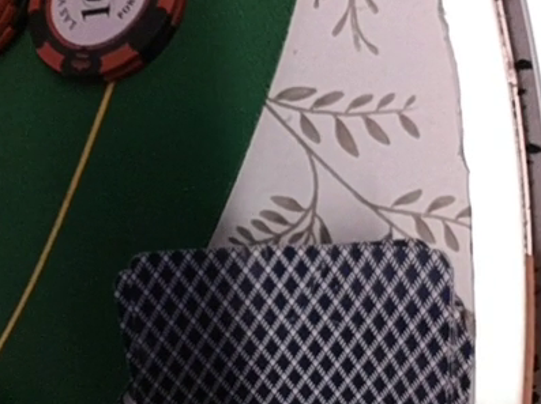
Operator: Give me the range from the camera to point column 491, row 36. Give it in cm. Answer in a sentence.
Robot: Point column 491, row 36 is at a depth of 9.1 cm.
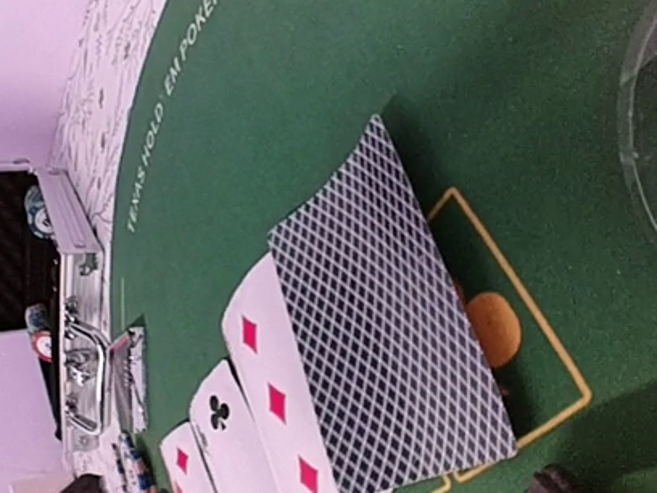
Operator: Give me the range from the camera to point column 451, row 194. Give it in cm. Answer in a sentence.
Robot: Point column 451, row 194 is at a depth of 11.9 cm.
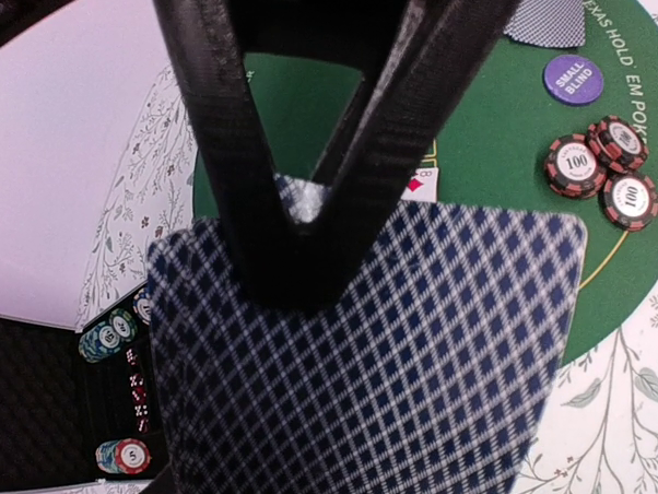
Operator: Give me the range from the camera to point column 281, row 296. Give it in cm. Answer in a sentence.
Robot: Point column 281, row 296 is at a depth of 6.0 cm.
